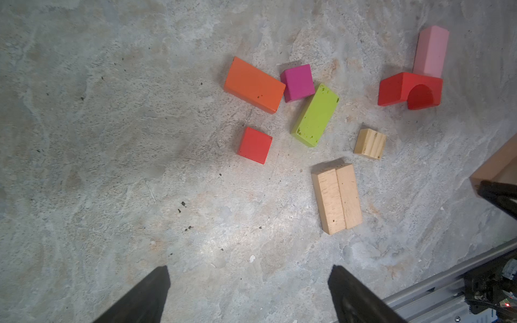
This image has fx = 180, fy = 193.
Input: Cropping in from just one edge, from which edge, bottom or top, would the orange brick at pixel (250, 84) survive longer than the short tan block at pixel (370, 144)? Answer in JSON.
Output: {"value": "bottom"}
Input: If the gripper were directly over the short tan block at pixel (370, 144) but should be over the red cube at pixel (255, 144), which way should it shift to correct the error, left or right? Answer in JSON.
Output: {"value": "left"}
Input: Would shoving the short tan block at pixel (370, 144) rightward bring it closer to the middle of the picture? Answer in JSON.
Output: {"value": "no"}
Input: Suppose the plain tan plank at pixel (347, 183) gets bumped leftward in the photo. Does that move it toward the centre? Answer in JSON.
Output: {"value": "yes"}
